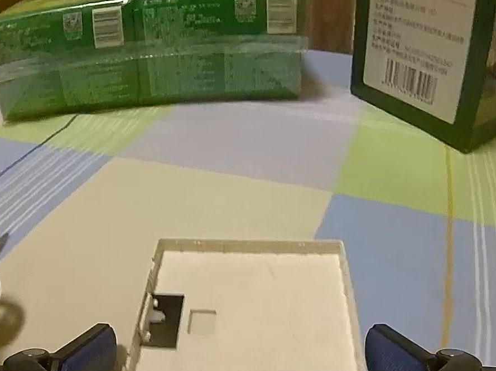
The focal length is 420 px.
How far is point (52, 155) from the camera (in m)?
0.278
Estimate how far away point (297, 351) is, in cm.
15.5
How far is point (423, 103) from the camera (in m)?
0.288
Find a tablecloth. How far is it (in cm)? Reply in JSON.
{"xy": [494, 245], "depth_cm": 20.0}
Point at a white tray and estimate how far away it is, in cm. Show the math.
Position in the image: (259, 318)
Edge pixels: (136, 327), (359, 329)
Span in pixels = sqrt((359 - 136)**2 + (329 - 327)**2) = 223 px
True span ~ 9.0 cm
Distance = focal length * true span / span in pixels = 420 * 9.0 / 223 = 17.0 cm
